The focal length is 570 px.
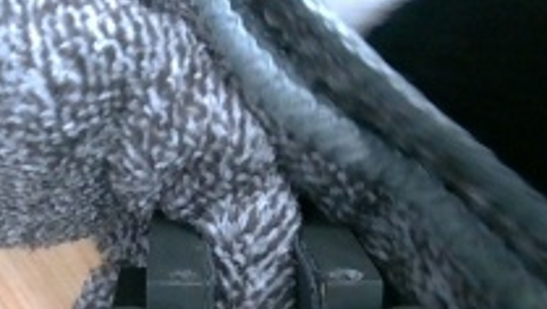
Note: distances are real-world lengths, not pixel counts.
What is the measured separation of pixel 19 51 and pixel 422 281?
6.9 centimetres

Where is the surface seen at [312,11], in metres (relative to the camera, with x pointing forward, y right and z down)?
(0.084, 0.005, -0.020)

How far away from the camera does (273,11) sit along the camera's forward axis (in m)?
0.086

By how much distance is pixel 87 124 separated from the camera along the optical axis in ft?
0.265

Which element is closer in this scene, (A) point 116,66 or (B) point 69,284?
(A) point 116,66

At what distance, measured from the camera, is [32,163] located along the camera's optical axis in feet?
0.273

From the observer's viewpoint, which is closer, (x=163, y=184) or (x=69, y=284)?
(x=163, y=184)

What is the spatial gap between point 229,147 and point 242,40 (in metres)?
0.016

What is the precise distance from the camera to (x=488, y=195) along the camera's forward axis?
3.45 inches

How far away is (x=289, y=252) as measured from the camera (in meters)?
0.084

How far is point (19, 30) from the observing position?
0.075 meters

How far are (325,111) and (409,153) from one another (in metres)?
0.014

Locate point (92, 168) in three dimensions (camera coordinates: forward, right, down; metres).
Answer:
(0.088, -0.029, 0.002)

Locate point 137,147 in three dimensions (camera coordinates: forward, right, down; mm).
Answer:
(84, -20, -1)

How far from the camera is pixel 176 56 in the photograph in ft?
0.270

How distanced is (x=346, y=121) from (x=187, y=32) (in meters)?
0.028

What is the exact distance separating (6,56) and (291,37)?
1.61 inches

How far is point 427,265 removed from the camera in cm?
9.1

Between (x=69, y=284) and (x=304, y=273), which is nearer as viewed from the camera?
(x=304, y=273)

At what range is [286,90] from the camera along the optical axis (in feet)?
0.283
